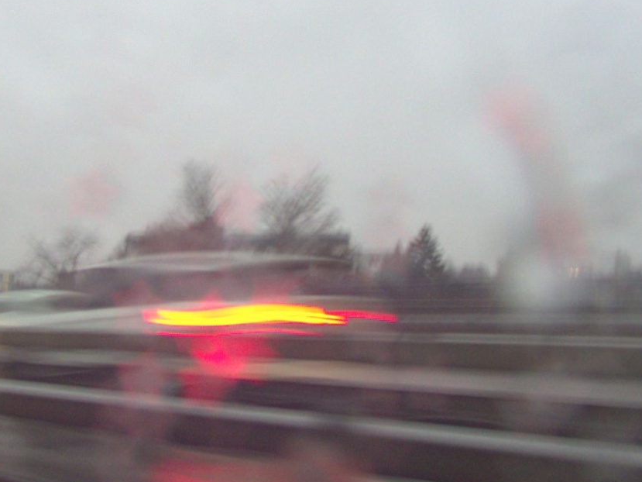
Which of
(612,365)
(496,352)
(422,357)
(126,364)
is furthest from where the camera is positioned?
(126,364)

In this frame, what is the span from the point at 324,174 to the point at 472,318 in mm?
3399

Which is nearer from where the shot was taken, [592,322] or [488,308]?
[592,322]

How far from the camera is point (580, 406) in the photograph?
13.1 ft

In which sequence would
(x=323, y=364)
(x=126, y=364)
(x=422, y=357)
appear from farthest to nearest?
(x=126, y=364), (x=323, y=364), (x=422, y=357)

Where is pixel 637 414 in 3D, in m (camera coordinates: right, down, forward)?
(1.35, 0.74, 3.58)

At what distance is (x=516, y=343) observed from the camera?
12.1 feet

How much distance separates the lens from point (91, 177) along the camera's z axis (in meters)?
2.68

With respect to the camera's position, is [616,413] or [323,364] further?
[323,364]

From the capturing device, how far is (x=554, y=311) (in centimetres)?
371

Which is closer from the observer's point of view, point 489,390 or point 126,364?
point 489,390

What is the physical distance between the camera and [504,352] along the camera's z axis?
3709 mm

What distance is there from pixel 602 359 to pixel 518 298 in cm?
44

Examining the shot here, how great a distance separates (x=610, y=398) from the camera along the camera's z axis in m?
3.88

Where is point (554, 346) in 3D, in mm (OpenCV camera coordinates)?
(1005, 455, 3595)

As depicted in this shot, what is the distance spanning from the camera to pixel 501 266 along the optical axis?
3.63m

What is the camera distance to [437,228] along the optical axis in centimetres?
643

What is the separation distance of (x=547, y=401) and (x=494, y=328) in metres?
0.54

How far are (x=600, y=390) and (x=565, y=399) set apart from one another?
31 cm

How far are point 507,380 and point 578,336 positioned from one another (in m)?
0.50

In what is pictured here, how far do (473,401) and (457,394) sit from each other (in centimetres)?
9

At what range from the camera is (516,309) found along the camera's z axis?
3.80 m

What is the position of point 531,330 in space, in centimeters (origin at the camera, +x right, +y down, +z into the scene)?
(93, 40, 368)
